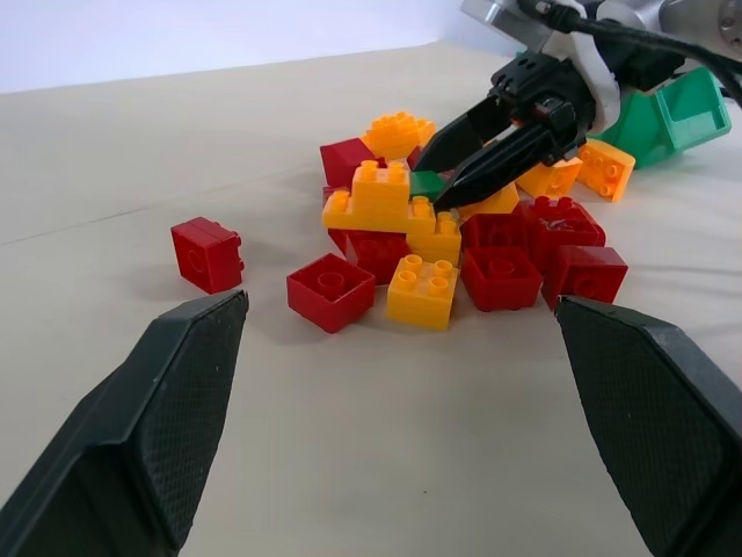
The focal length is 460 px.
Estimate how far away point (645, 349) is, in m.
0.072
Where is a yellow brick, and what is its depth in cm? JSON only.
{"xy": [421, 287], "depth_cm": 23.2}
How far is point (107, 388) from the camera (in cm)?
6.2
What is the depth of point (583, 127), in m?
0.258
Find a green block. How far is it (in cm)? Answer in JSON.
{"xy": [661, 124], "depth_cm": 39.8}
